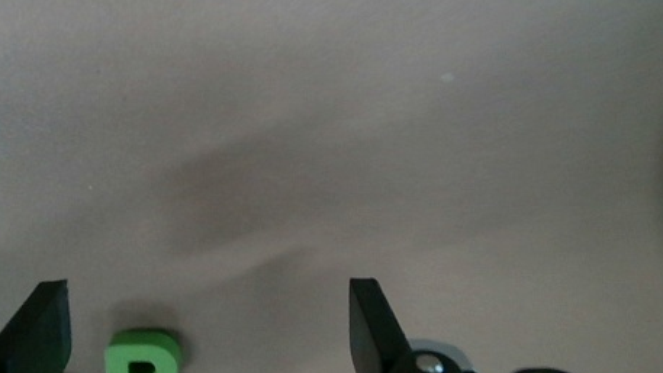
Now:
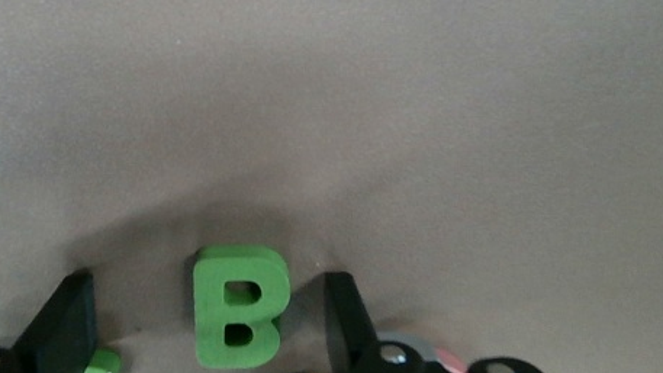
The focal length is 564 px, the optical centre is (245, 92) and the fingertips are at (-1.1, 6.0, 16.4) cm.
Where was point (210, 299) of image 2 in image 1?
out of view
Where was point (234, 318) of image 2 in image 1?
out of view
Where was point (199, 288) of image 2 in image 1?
[109, 365]
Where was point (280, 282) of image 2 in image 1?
[170, 363]
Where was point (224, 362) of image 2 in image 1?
out of view
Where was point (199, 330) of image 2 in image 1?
out of view
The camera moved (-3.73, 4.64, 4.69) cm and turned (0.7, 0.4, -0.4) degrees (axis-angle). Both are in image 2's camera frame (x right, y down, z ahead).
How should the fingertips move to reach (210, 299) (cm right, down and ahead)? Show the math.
In image 1: out of view, so can't triangulate
Depth by eye ~ 14.6 cm
Right of the camera = (x - centre x) * depth / focal length = (210 - 245) * 14.6 / 564 = -0.9 cm
Down from the camera = (y - centre y) * depth / focal length = (299 - 92) * 14.6 / 564 = 5.4 cm
Offset = (right, down, depth) - fingertips = (-0.9, 5.4, 14.6) - (-1.1, 6.0, 16.4) = (0.2, -0.6, -1.8) cm
Is that point where the fingertips would close? yes
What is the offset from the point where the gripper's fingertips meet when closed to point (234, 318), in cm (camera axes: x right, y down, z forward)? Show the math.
In image 1: out of view, so can't triangulate
Depth by eye ~ 14.7 cm
Right of the camera = (x - centre x) * depth / focal length = (234 - 245) * 14.7 / 564 = -0.3 cm
Down from the camera = (y - centre y) * depth / focal length = (318 - 92) * 14.7 / 564 = 5.9 cm
Offset = (right, down, depth) - fingertips = (-0.3, 5.9, 14.7) - (-1.1, 6.0, 16.4) = (0.8, -0.1, -1.7) cm
Is that point where the fingertips would close? yes
